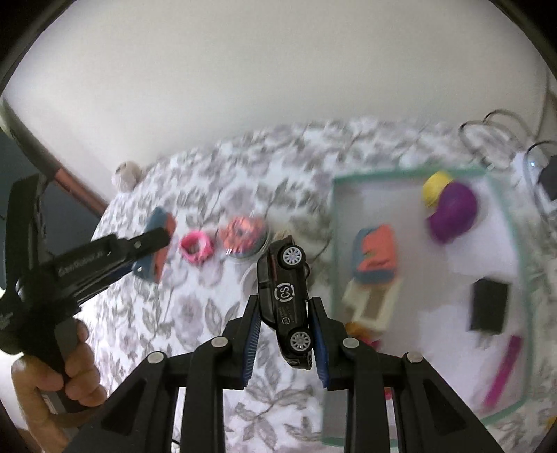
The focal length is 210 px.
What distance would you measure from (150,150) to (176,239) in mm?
484

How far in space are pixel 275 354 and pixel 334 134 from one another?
35.1cm

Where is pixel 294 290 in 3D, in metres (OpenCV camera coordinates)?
(0.006, 0.022, 0.105)

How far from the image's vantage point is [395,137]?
285mm

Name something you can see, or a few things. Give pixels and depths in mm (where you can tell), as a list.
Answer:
- black charger (487, 310)
- pink stick (501, 373)
- green-rimmed white tray (524, 265)
- orange toy (244, 237): 261 mm
- cream block (373, 303): 173 mm
- purple-and-yellow toy (449, 206): 161 mm

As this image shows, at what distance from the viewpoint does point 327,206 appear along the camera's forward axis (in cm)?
27.0

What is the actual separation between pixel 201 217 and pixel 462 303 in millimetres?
394

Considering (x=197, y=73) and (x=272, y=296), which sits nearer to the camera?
(x=272, y=296)

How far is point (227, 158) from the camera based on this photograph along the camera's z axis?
0.416 meters

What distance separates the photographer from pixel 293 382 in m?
0.188

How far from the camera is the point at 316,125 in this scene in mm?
363

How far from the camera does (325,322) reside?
0.092 metres

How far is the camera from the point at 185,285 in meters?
0.297

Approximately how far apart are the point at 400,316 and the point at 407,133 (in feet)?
0.958

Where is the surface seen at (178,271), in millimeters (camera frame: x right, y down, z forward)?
(-168, 42, 316)

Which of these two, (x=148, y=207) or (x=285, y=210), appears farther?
(x=148, y=207)

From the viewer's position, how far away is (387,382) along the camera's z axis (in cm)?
6.2

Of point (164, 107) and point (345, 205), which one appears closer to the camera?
point (345, 205)
